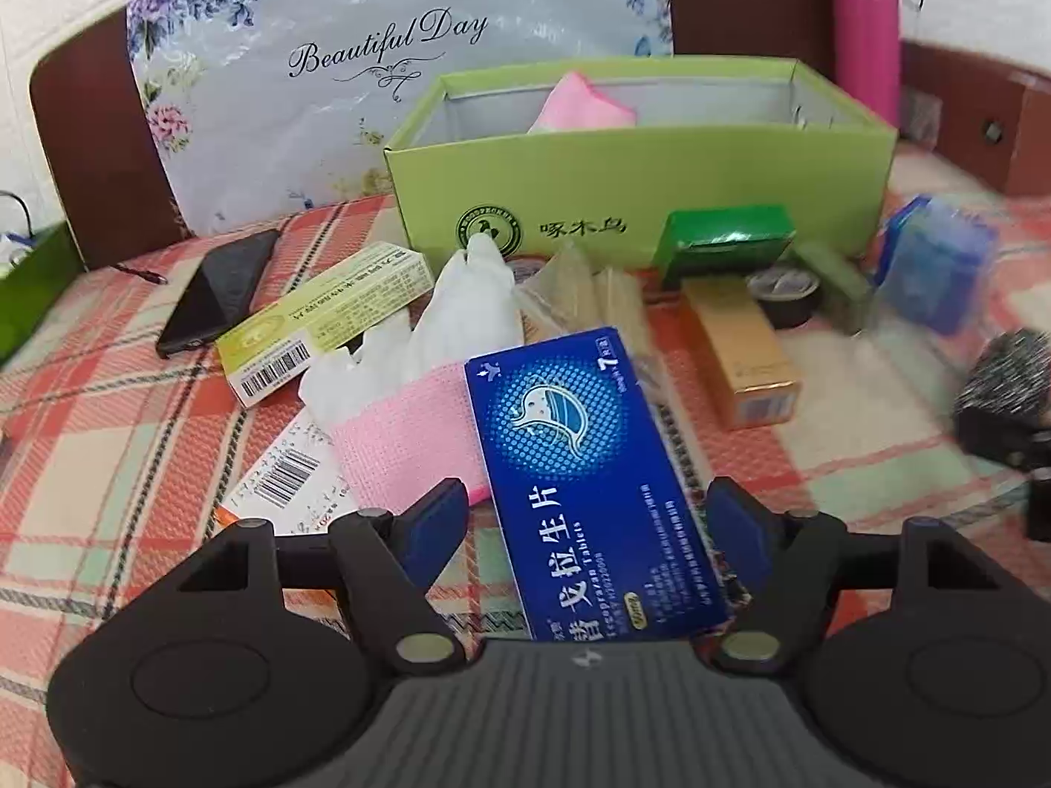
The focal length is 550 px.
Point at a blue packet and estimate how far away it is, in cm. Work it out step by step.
Location: (608, 555)
Endpoints: (499, 520), (673, 471)
Span in pixels = √((673 − 499)² + (520 − 471)²) = 181 px
Physical span ≈ 5.4 cm
Depth = focal length × physical span / span in pixels = 550 × 5.4 / 181 = 16.4 cm
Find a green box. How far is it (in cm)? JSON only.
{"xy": [728, 129], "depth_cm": 25.4}
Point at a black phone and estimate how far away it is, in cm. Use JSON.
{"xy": [216, 301], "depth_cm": 31.4}
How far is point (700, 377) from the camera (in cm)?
24.4
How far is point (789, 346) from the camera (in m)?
0.258
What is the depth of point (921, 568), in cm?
7.4
